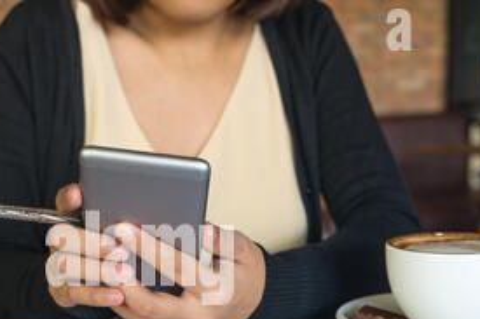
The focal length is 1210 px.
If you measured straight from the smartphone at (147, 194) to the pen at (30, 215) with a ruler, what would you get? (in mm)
That's roughly 88 mm.
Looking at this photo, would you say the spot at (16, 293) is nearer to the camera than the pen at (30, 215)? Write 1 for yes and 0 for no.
0
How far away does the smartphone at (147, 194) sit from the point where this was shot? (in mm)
822 mm from the camera.
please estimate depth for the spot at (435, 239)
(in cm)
Its depth is about 88.0 cm.
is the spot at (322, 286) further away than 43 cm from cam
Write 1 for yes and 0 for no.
1
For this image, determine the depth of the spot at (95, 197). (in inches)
Close to 32.9 in.
